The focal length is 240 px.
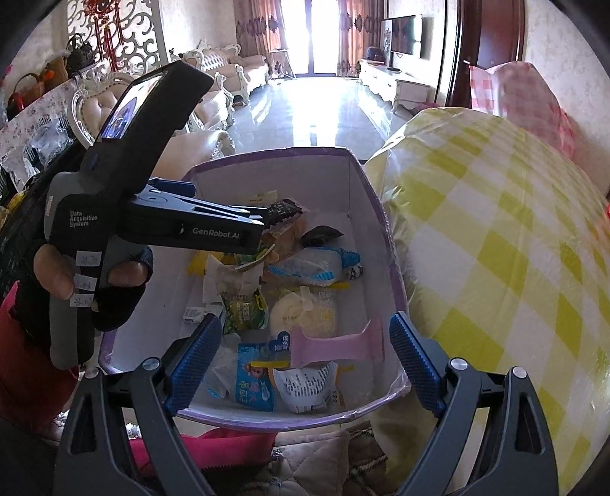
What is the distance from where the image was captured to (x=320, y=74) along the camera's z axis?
12.861 ft

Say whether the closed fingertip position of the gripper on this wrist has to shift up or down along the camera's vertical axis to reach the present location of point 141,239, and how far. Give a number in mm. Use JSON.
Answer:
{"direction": "up", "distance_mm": 44}

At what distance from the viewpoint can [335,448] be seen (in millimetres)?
224

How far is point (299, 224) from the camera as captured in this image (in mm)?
322

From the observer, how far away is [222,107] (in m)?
1.919

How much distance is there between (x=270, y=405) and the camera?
0.608ft

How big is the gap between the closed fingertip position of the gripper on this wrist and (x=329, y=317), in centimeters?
11.4

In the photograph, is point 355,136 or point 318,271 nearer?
point 318,271

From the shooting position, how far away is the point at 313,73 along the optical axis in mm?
3904

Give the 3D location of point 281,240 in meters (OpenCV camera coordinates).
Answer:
(-0.031, -0.016, 0.292)

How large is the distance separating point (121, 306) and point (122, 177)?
90 mm

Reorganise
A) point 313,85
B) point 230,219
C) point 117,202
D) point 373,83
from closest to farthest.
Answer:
1. point 117,202
2. point 230,219
3. point 373,83
4. point 313,85

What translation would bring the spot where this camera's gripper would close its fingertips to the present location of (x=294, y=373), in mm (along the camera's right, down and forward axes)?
(-11, 67, 55)

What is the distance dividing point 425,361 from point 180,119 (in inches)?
6.27

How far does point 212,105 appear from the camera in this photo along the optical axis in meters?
1.682

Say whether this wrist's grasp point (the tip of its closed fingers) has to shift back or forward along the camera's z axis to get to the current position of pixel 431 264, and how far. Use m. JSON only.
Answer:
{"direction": "forward", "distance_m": 0.035}

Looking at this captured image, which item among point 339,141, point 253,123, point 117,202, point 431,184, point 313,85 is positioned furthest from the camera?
point 313,85

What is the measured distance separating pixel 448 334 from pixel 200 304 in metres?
0.282

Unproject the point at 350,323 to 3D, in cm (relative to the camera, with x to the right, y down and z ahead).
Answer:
(5.0, 8.0, 25.6)

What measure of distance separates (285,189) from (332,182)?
0.074 m

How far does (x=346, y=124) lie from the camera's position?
217.5 centimetres

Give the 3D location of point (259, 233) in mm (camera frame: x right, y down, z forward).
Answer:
(-27, -12, 134)

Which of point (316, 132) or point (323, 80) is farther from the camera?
point (323, 80)

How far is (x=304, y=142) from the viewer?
190.9cm

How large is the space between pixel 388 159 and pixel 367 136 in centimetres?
205.9

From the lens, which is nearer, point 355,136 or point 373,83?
point 355,136

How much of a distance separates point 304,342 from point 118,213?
0.557 feet
